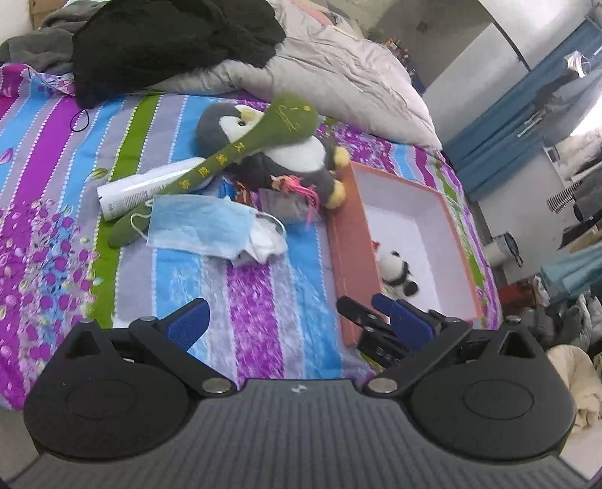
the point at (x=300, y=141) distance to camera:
52 cm
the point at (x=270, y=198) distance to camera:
52 cm
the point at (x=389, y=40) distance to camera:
167 cm
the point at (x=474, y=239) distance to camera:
91 cm
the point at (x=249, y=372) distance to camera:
39 cm
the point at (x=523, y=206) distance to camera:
187 cm
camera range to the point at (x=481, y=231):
216 cm
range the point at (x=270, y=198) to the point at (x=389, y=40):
195 cm
